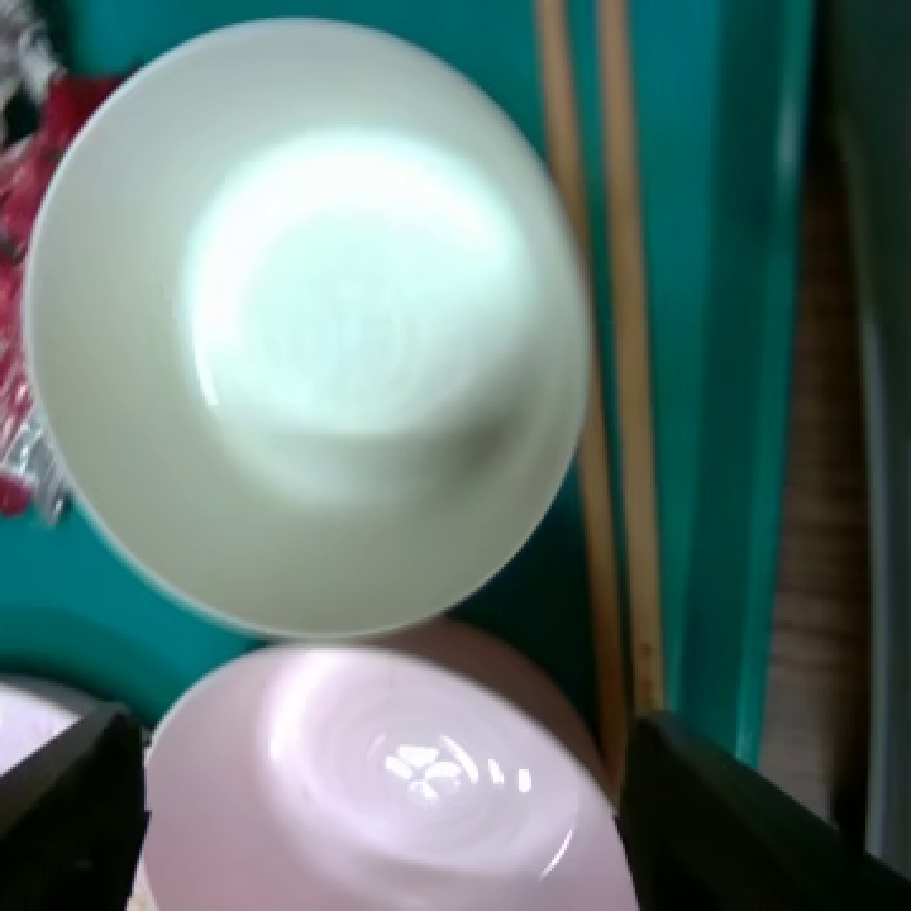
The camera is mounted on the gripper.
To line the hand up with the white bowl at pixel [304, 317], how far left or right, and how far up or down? left: 0.019m, up: 0.019m
